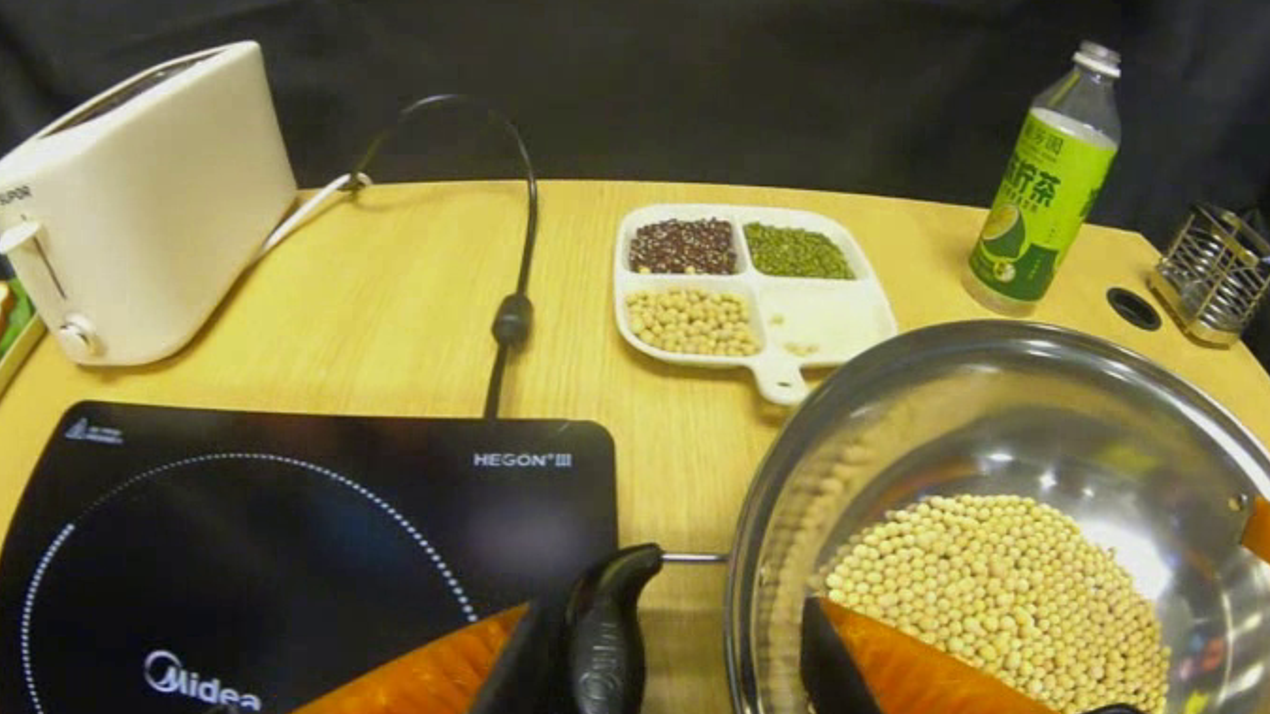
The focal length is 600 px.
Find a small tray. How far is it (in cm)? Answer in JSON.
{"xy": [820, 319], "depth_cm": 31.1}
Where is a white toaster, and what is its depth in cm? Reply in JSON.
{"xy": [200, 183], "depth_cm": 25.0}
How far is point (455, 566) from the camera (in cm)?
15.7
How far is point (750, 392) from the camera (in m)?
0.282
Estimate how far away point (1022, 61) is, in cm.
44.4
